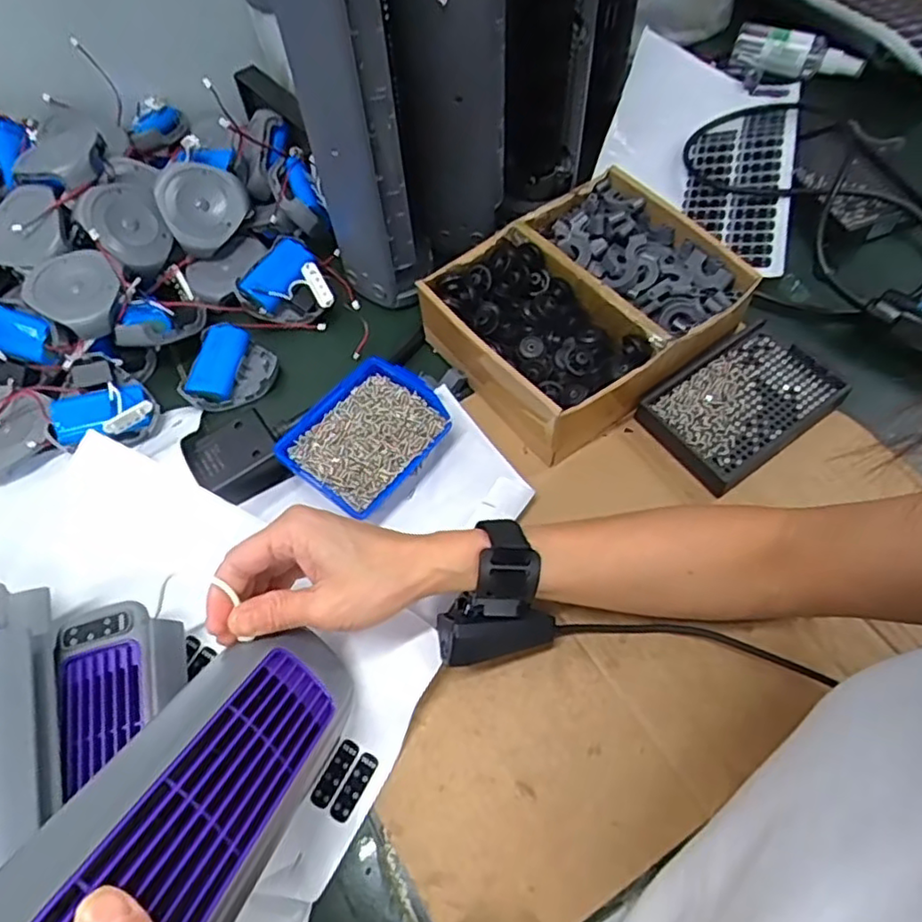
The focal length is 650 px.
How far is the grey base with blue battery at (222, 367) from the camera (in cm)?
55.3
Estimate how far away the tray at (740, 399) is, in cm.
51.0
